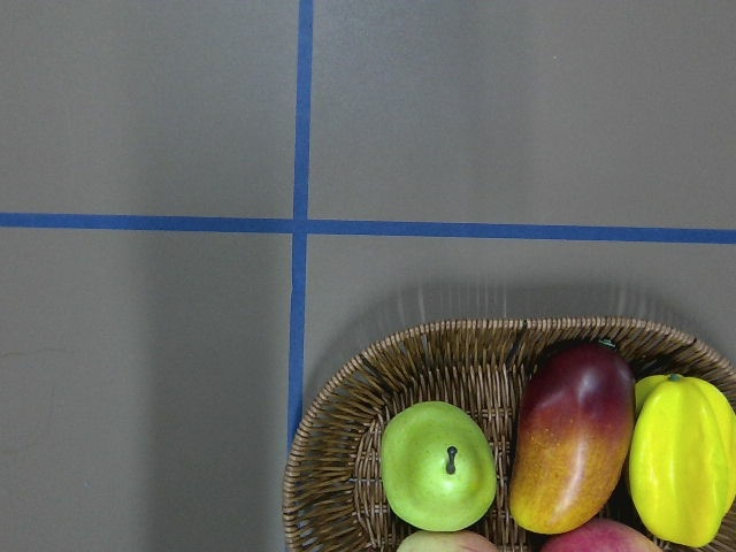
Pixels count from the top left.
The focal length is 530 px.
- the spot at pixel 731,89 vs the spot at pixel 612,443 nearer: spot at pixel 612,443
- the spot at pixel 671,530 vs the spot at pixel 704,94 nearer: spot at pixel 671,530
- the spot at pixel 671,530 ↔ the spot at pixel 560,221 distance (cm): 19.9
- depth at the spot at pixel 560,221 (cm): 36.9
- measured depth of the spot at pixel 322,154 (cm): 36.8
- the spot at pixel 281,109 depth from viewpoint (cm): 36.8
